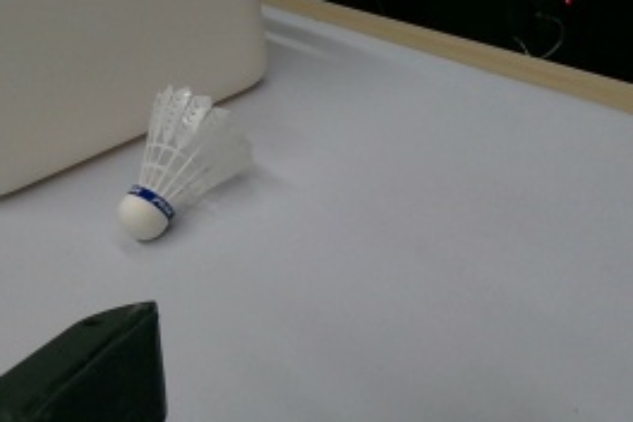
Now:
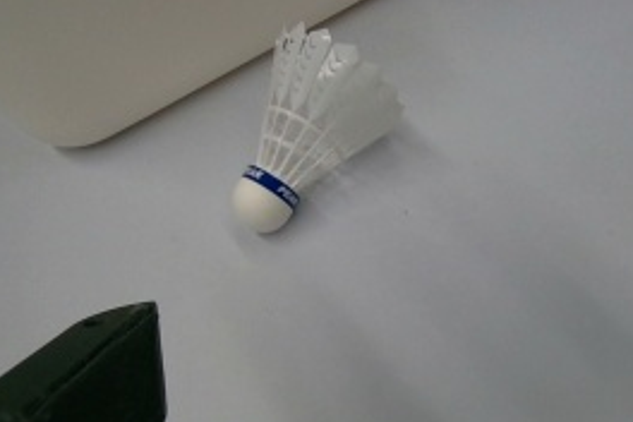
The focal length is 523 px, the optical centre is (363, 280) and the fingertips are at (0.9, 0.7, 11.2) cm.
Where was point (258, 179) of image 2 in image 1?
[138, 193]
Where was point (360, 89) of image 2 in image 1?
[216, 127]
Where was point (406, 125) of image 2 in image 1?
[258, 167]
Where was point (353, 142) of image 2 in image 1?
[216, 173]
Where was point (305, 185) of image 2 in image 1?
[179, 204]
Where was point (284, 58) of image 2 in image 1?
[157, 110]
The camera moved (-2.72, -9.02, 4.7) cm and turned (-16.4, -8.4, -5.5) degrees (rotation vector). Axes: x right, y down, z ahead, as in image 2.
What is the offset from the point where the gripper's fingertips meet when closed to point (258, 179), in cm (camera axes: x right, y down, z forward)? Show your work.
Same point in image 1: (138, 193)
Lens distortion: small
With the camera's turn undone = (138, 193) rotated by (16.4, 8.4, 5.5) degrees = (224, 16)
Shift in y = 16 - 179 = -163 px
Pixels from centre = 16 - 280 = -264 px
Depth = (focal length * move down - pixels from centre * move ahead) / shift = (523 * (-9.02) - (-264) * 4.7) / (-163) = (-4717.46 - (-1240.8)) / (-163) = -3476.66 / (-163) = 21.3 cm
Right of the camera = (x - centre x) * depth / focal length = (258 - 363) * 21.3 / 523 = -4.3 cm
Down from the camera = (y - centre y) * depth / focal length = (179 - 280) * 21.3 / 523 = -4.1 cm
From the fingertips = (right, down, depth) - fingertips = (-4.3, -4.1, 21.3) - (0.9, 0.7, 11.2) = (-5.2, -4.8, 10.1) cm
Between the fingers? no
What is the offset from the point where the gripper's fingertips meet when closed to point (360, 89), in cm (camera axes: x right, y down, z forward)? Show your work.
Same point in image 1: (216, 127)
Lens distortion: small
With the camera's turn undone = (216, 127) rotated by (16.4, 8.4, 5.5) degrees = (306, -60)
Shift in y = -60 - 89 = -149 px
Pixels from centre = -60 - 280 = -340 px
Depth = (focal length * move down - pixels from centre * move ahead) / shift = (523 * (-9.02) - (-340) * 4.7) / (-149) = (-4717.46 - (-1598)) / (-149) = -3119.46 / (-149) = 20.9 cm
Right of the camera = (x - centre x) * depth / focal length = (360 - 363) * 20.9 / 523 = -0.1 cm
Down from the camera = (y - centre y) * depth / focal length = (89 - 280) * 20.9 / 523 = -7.6 cm
From the fingertips = (right, down, depth) - fingertips = (-0.1, -7.6, 20.9) - (0.9, 0.7, 11.2) = (-1.0, -8.3, 9.7) cm
Between the fingers? no
